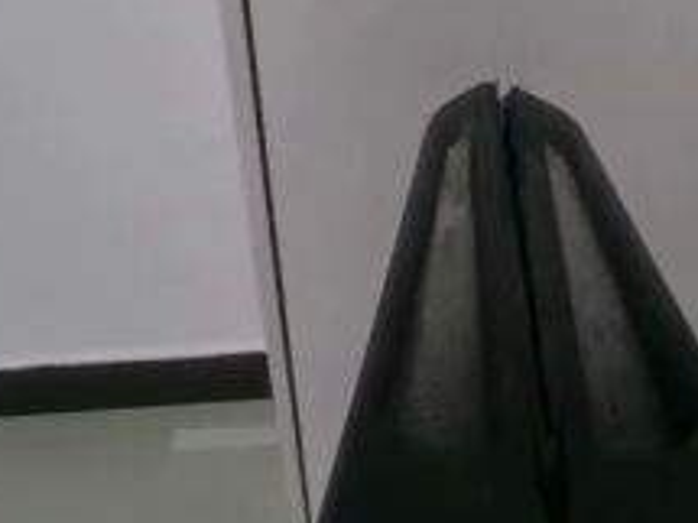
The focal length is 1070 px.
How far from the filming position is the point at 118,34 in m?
0.789

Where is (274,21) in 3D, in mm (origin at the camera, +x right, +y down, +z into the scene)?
(-30, -97, 423)

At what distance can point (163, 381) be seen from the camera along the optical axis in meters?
1.104

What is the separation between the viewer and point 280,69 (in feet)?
1.450

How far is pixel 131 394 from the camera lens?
1.118m

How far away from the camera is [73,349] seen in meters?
1.071

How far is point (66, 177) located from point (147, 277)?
0.462ft

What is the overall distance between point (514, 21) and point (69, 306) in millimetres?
686

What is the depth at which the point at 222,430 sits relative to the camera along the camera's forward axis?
1120 mm

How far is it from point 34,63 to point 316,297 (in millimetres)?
371

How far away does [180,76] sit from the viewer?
823mm

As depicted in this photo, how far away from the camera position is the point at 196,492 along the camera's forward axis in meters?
1.080

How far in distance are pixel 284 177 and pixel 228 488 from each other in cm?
65.3

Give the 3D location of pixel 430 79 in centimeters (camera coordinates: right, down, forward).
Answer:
(3.6, -8.0, 45.7)

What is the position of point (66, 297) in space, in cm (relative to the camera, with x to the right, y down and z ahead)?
(-26.2, 3.2, 101.4)

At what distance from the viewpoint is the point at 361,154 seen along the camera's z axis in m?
0.484

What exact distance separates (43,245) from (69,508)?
0.281m

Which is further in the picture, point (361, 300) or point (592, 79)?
point (361, 300)

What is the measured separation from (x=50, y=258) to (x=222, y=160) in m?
0.201
